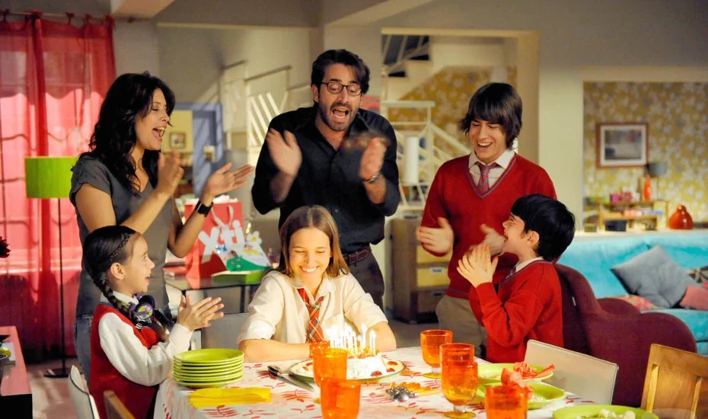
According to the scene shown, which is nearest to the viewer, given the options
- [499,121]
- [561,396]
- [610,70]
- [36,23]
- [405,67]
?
[561,396]

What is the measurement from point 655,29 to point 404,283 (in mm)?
2967

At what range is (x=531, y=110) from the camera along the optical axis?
6824 millimetres

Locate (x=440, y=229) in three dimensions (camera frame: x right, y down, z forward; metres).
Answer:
(0.29, 0.07, 2.89)

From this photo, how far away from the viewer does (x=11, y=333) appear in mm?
3898

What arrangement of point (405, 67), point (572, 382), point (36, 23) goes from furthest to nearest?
point (405, 67), point (36, 23), point (572, 382)

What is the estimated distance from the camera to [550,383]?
241cm

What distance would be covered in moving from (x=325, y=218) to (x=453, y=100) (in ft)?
27.1

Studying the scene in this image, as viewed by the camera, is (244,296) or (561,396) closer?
(561,396)

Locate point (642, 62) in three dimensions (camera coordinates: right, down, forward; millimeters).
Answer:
(2392, -1223, 7117)

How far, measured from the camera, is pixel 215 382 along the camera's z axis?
7.05 ft

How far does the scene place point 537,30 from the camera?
22.1 feet

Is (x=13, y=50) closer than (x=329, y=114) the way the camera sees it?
No

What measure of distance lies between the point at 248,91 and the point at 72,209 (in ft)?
14.6

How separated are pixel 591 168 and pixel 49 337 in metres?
6.35

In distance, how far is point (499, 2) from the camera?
21.7 ft

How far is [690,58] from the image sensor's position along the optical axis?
7.28m

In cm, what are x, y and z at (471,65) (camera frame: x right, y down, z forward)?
(135, -164, 981)

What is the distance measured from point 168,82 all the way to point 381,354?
904 centimetres

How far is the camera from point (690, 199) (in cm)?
1014

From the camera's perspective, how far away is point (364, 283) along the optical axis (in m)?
2.91

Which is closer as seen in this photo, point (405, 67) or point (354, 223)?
point (354, 223)

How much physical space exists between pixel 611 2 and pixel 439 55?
2714mm
